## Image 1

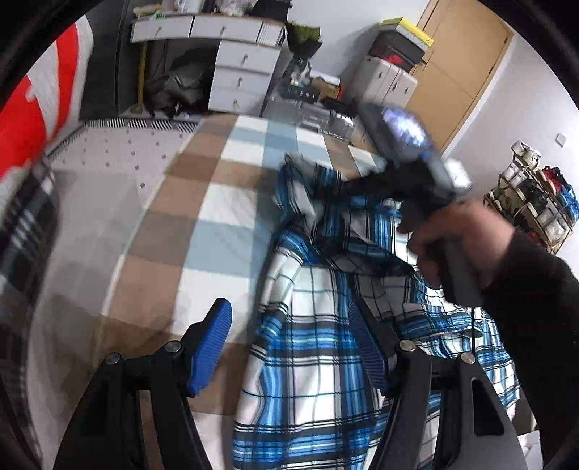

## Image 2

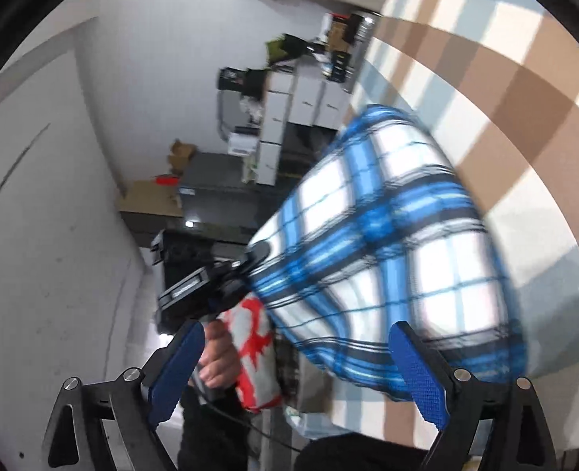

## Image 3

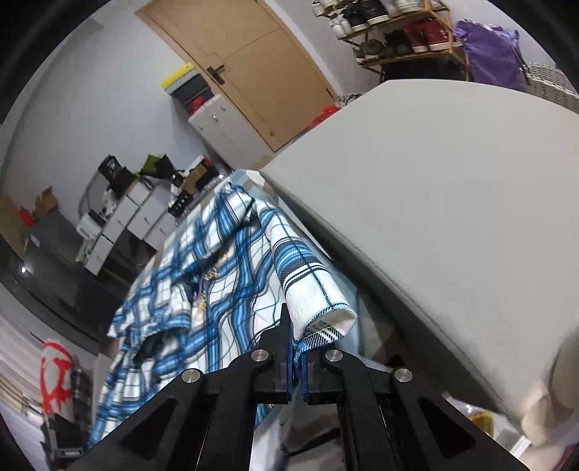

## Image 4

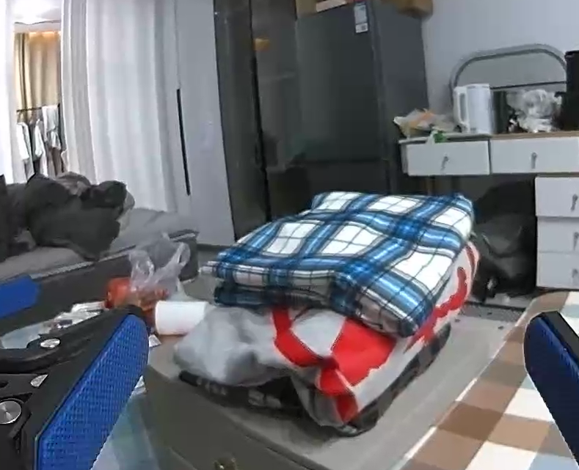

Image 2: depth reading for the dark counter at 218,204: 202 cm
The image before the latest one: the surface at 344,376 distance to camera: 6 cm
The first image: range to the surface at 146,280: 16 cm
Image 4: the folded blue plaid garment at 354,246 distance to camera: 43 cm
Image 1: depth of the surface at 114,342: 12 cm
